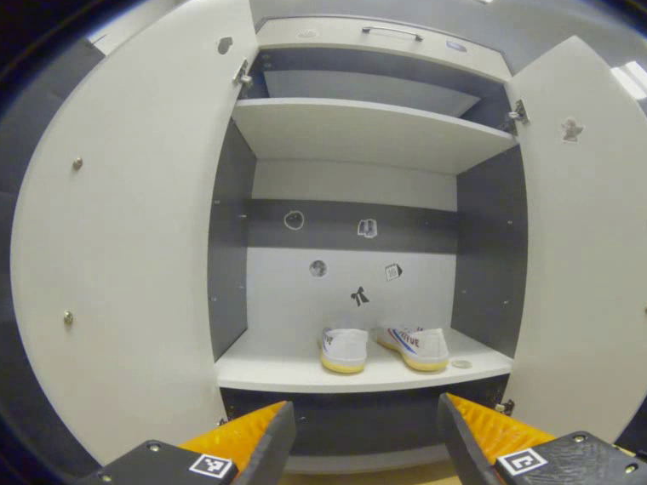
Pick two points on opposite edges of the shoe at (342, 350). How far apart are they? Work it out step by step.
True span ~ 7.1 cm
Edge pixels: (321, 349), (365, 352)
Span in pixels = sqrt((365 - 321)**2 + (352 - 349)**2) = 44 px
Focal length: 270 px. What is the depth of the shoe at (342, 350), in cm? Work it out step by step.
Distance = focal length * true span / span in pixels = 270 * 7.1 / 44 = 43.6 cm
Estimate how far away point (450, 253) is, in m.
0.67
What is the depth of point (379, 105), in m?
0.37
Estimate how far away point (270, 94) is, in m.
0.49
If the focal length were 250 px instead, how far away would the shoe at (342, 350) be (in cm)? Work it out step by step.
Distance = focal length * true span / span in pixels = 250 * 7.1 / 44 = 40.3 cm
